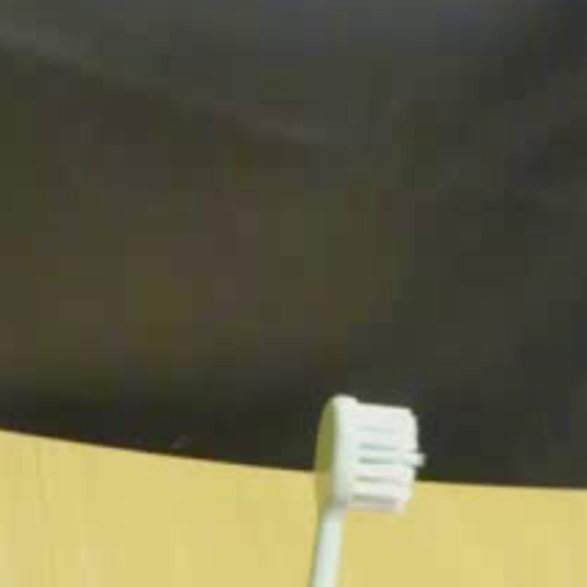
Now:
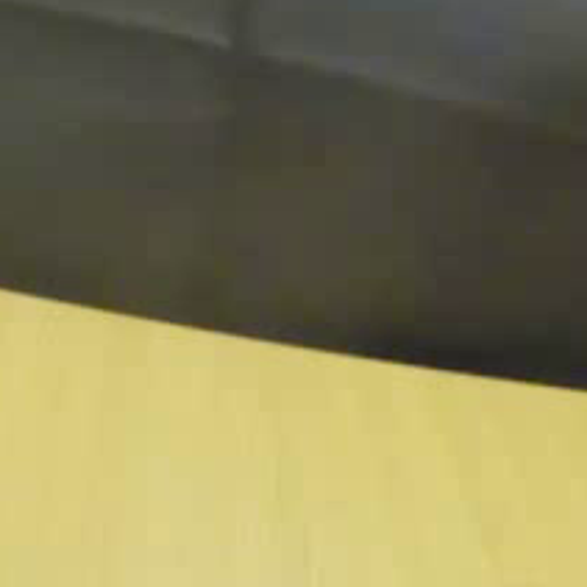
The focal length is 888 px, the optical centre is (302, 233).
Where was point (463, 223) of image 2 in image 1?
[60, 231]
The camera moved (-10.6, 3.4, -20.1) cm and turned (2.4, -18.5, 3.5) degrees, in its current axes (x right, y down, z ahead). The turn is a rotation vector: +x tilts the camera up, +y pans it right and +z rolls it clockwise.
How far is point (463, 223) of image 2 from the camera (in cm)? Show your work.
In image 1: (60, 231)
Lens distortion: too large to triangulate
Depth ≈ 73.0 cm
